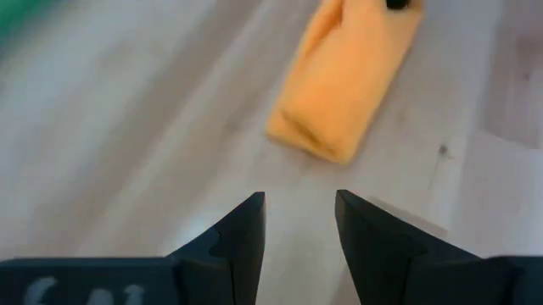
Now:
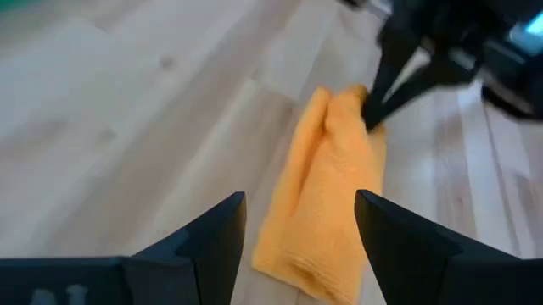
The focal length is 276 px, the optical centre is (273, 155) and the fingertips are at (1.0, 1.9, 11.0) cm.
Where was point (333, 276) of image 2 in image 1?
[334, 135]
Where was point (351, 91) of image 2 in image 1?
out of view
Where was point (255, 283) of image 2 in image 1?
[270, 151]
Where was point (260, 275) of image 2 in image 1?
[273, 144]
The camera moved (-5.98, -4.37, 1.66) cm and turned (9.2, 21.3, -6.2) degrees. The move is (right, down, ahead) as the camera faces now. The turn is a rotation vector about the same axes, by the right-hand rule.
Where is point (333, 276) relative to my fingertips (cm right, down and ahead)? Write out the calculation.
Match in image 1: (334, 135)
Lens distortion: small
With the camera's turn undone = (334, 135) rotated by (-9.2, -21.3, 6.2) degrees = (229, 181)
Disparity in x = 229 − 333 = -104 px
Pixels from centre = 229 − 273 = -44 px
Depth = (focal length × move right − pixels from centre × move ahead) / disparity = (276 × (-5.98) − (-44) × 1.66) / (-104) = (-1650.48 − (-73.04)) / (-104) = -1577.44 / (-104) = 15.2 cm
Right of the camera = (x − centre x) × depth / focal length = (333 − 273) × 15.2 / 276 = 3.3 cm
Down from the camera = (y − centre y) × depth / focal length = (276 − 155) × 15.2 / 276 = 6.7 cm
From the fingertips = (right, down, depth) − fingertips = (3.3, 6.7, 15.2) − (1.0, 1.9, 11.0) = (2.3, 4.8, 4.2) cm
Between the fingers? no
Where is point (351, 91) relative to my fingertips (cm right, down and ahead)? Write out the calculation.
Match in image 1: out of view, so can't triangulate
Depth by eye ≈ 22.9 cm
Right of the camera = (x − centre x) × depth / focal length = (351 − 273) × 22.9 / 276 = 6.5 cm
Down from the camera = (y − centre y) × depth / focal length = (91 − 155) × 22.9 / 276 = -5.3 cm
From the fingertips = (right, down, depth) − fingertips = (6.5, -5.3, 22.9) − (1.0, 1.9, 11.0) = (5.5, -7.2, 11.9) cm
Between the fingers? no
